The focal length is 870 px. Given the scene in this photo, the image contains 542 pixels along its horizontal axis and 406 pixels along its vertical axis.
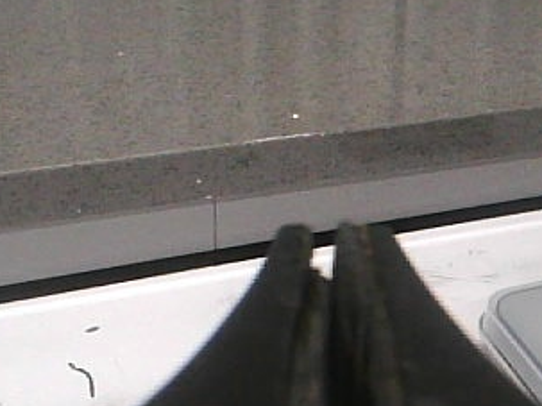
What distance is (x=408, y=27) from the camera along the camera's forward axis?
2.610ft

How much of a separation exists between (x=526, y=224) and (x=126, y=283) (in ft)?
0.997

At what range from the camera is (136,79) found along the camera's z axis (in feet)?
2.281

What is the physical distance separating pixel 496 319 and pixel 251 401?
1.523 ft

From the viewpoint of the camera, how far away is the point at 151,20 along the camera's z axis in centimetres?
81.9

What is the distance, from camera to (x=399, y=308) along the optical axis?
97 millimetres

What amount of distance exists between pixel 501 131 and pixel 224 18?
0.308 metres

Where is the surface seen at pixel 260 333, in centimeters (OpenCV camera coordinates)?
(-0.1, 1.3, 9.3)

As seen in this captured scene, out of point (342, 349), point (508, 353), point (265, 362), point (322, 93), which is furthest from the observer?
point (322, 93)

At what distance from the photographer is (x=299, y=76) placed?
69.7 centimetres

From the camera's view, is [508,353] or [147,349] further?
[147,349]

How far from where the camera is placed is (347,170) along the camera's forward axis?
2.060 ft

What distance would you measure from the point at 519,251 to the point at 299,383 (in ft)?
1.941

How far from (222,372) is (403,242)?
58.0cm

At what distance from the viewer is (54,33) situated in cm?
79.3

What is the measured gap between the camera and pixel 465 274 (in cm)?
62.3

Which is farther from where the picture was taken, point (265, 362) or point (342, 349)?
point (342, 349)

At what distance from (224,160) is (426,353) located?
517mm

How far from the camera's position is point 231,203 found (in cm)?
62.2

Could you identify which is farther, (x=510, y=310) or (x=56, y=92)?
(x=56, y=92)

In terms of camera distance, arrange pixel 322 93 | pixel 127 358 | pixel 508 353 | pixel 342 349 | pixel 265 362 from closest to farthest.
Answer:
pixel 265 362
pixel 342 349
pixel 508 353
pixel 127 358
pixel 322 93

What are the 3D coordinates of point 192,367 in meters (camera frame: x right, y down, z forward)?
(-0.007, 0.015, 0.087)

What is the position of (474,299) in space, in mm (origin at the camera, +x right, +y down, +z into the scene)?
(138, 65, 598)
